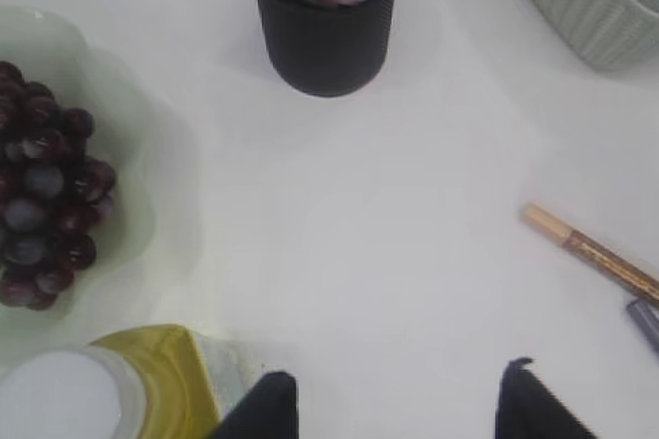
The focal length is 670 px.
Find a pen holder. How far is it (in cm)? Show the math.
Location: (328, 52)
Edges: (261, 17), (390, 17)
Size in the image = 390 - 261 = 129 px
True size ≈ 7.2 cm
Distance = focal length * true size / size in the image = 670 * 7.2 / 129 = 37.4 cm
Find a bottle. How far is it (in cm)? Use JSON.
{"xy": [113, 411], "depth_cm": 19.4}
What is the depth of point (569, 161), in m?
0.44
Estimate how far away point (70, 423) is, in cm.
19.3
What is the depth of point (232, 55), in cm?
43.9
